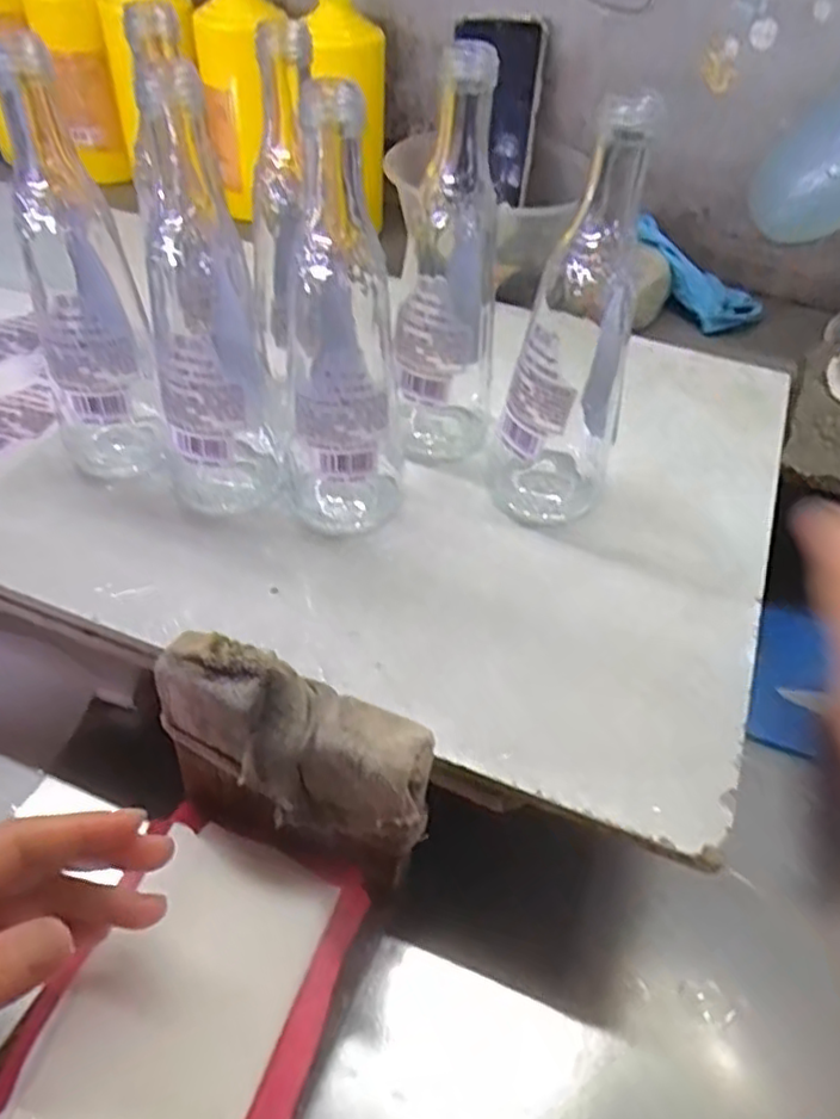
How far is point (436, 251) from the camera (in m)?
0.391
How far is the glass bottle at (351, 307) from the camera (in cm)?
37.4
